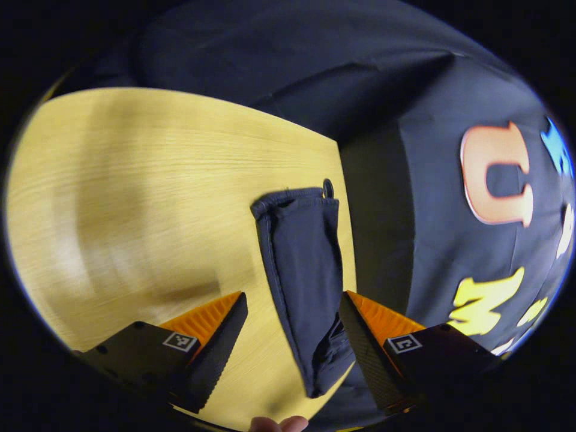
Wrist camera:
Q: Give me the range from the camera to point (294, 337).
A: 9.4 in
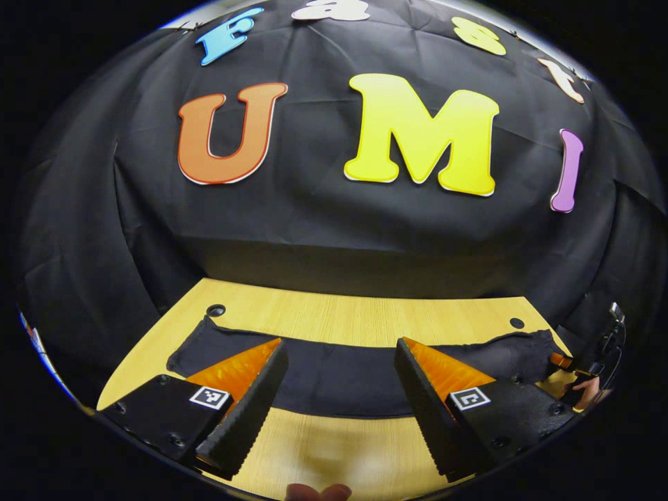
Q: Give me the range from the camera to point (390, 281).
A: 21.4 in
